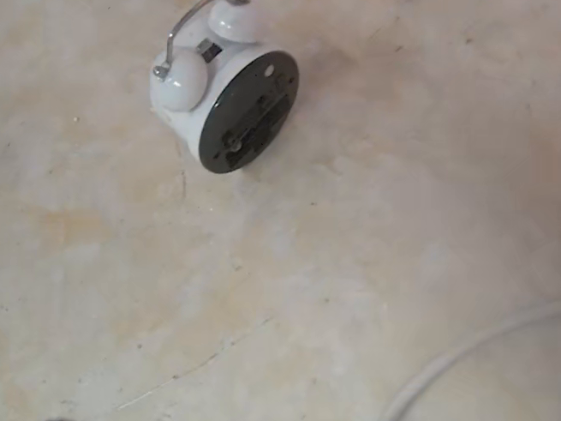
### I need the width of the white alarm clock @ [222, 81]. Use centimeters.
about 9.2 cm

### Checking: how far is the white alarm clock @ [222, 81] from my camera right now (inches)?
about 12.3 in

